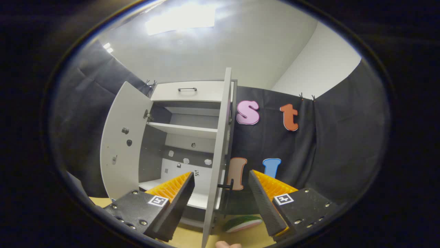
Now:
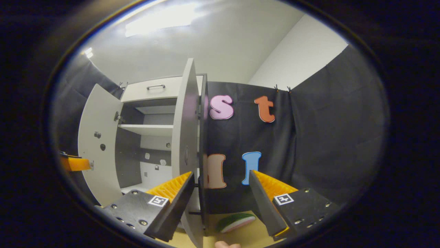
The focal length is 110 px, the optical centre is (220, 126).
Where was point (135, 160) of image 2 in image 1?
[158, 157]
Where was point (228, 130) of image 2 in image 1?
[252, 136]
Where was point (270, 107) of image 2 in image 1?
[294, 116]
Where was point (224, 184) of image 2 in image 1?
[241, 187]
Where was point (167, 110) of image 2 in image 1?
[195, 112]
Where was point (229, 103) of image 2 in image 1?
[256, 109]
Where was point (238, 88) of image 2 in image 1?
[265, 95]
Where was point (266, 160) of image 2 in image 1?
[285, 167]
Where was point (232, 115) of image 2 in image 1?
[258, 121]
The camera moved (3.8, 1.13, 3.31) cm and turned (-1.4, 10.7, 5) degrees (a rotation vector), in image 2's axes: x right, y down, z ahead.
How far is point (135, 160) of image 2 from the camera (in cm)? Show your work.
Match in image 1: (158, 157)
Lens distortion: too large to triangulate
Depth by eye ≈ 58.1 cm
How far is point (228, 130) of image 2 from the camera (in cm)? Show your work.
Match in image 1: (252, 136)
Lens distortion: small
Without the rotation = (252, 136) rotated by (1.4, -10.7, -5) degrees = (231, 131)
Parallax in x = 231 - 228 = 3 px, too small to triangulate
Depth by eye ≈ 79.9 cm
